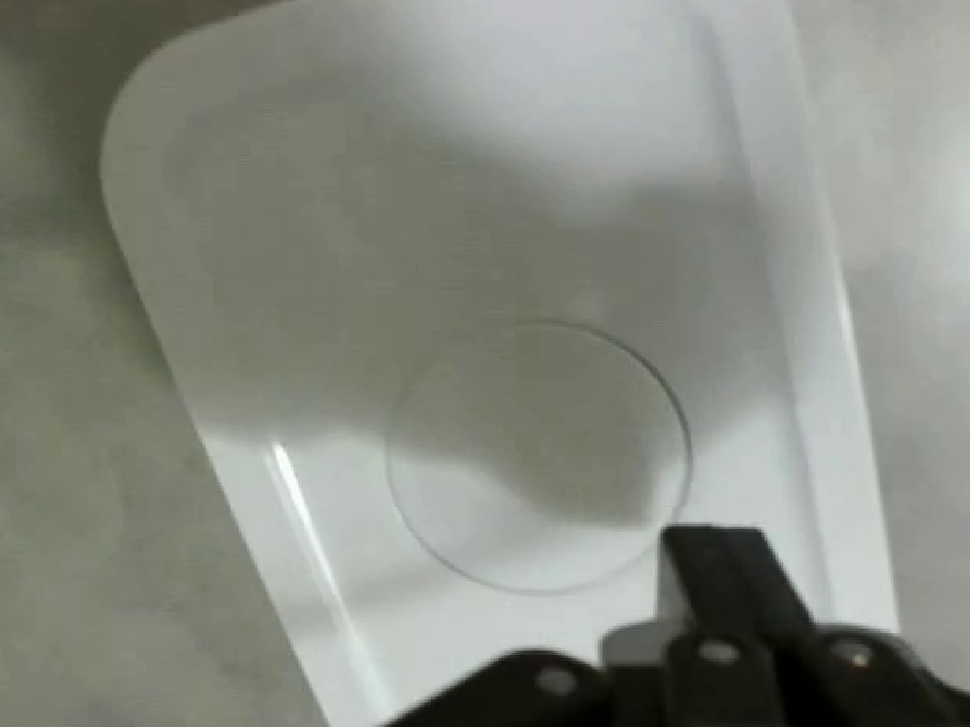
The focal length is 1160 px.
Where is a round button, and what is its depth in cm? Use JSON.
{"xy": [525, 521], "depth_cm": 18.9}
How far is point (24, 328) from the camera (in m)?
0.368
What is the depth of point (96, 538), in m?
0.402
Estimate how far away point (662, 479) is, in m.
0.183
